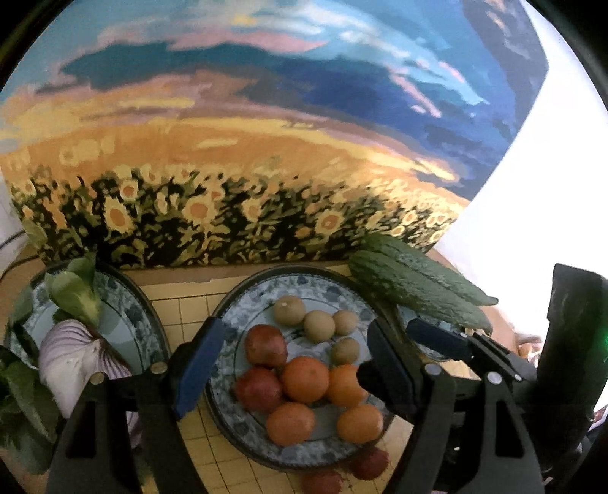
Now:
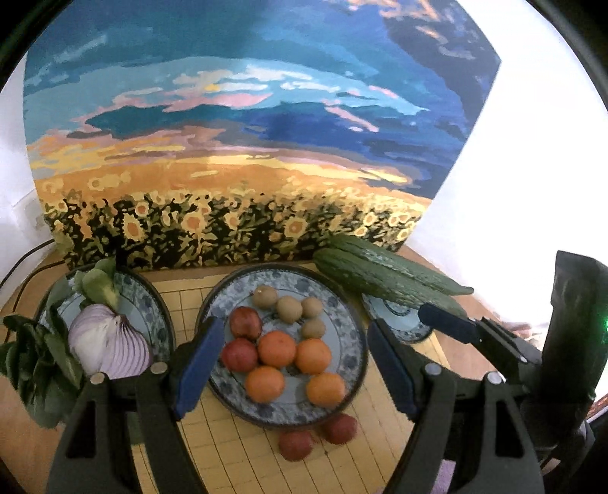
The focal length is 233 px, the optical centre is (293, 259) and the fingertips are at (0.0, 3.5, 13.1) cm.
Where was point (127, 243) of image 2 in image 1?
[111, 235]
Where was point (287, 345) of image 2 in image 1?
[319, 376]
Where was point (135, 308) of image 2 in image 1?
[121, 321]
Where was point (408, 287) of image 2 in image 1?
[445, 299]
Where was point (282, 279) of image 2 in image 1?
[308, 286]
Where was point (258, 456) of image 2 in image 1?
out of view
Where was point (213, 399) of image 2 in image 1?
[224, 440]
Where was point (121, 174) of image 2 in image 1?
[101, 140]
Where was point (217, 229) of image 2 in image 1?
[231, 220]
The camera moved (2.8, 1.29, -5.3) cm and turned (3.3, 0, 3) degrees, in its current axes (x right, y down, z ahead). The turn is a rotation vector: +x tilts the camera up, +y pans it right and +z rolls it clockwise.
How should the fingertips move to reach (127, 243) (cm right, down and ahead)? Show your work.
In image 1: (111, 235)
Lens distortion: large, but it mostly cancels out here
With the camera's turn undone = (111, 235) rotated by (-3.3, 0, -3) degrees = (111, 258)
Shift in x = 111 - 127 = -16 px
Pixels from centre = 111 - 293 = -182 px
Depth = (focal length · move right - pixels from centre · move ahead) / shift = (233 · 2.8 - (-182) · (-5.3)) / (-16) = (652.4 - 964.6) / (-16) = -312.2 / (-16) = 19.5 cm
Right of the camera ≈ -17.1 cm
Down from the camera ≈ -1.6 cm
Offset = (right, down, depth) - fingertips = (-17.1, -1.6, 19.5) - (0.0, 3.5, 13.1) = (-17.1, -5.1, 6.4) cm
Between the fingers? no
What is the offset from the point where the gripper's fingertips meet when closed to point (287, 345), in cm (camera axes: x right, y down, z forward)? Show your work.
In image 1: (319, 376)
Lens distortion: too large to triangulate
Depth ≈ 19.3 cm
Right of the camera ≈ -0.6 cm
Down from the camera ≈ 7.5 cm
Offset = (right, down, depth) - fingertips = (-0.6, 7.5, 19.3) - (0.0, 3.5, 13.1) = (-0.6, 4.0, 6.2) cm
Between the fingers? no
